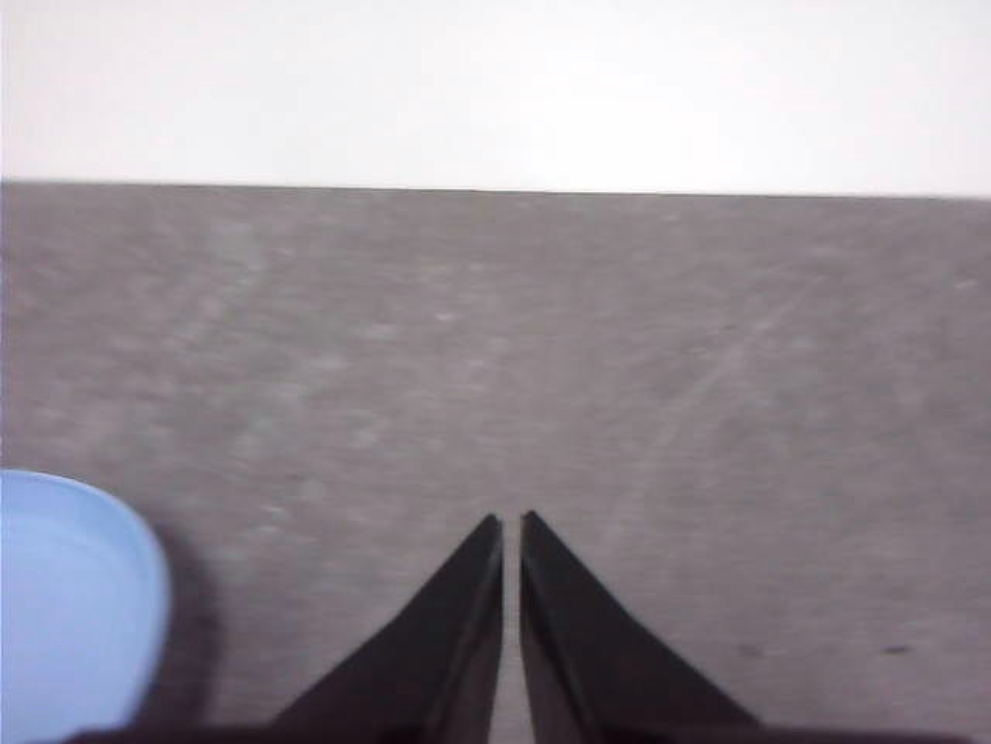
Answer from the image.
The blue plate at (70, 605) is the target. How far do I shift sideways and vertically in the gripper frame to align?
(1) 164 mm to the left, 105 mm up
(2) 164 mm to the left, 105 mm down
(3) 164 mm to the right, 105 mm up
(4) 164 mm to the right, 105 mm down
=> (2) 164 mm to the left, 105 mm down
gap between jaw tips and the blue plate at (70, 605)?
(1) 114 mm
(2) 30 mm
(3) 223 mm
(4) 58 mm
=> (3) 223 mm
